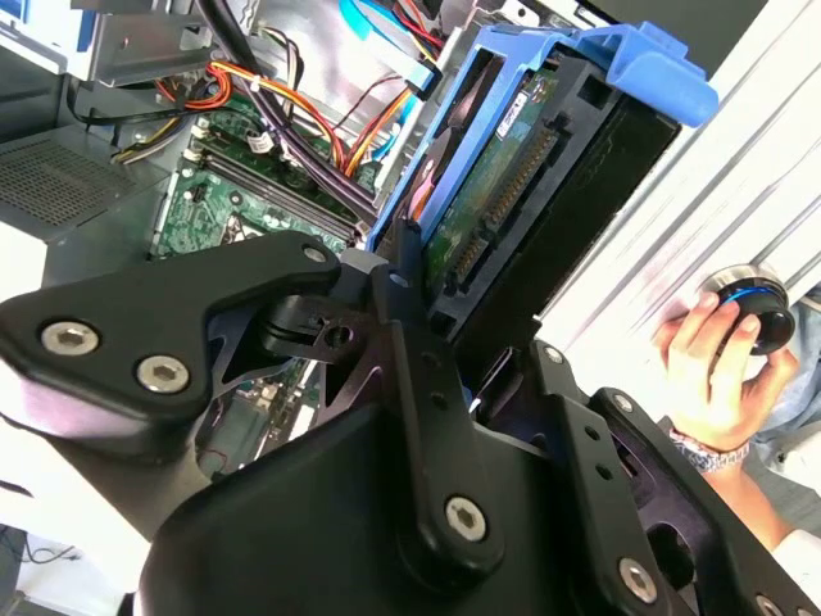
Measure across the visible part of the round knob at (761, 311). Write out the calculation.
Real span ≈ 7.4 cm
Endpoints: (727, 268), (786, 343)
Span in pixels = √((786 - 727)² + (343 - 268)²) = 95 px
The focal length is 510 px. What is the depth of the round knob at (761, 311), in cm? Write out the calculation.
Depth = focal length × real span / span in pixels = 510 × 7.4 / 95 = 39.7 cm
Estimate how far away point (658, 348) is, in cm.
46.2
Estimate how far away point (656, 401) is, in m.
0.508
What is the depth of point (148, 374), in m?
0.066
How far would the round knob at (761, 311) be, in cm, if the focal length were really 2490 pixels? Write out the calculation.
Depth = focal length × real span / span in pixels = 2490 × 7.4 / 95 = 194.0 cm
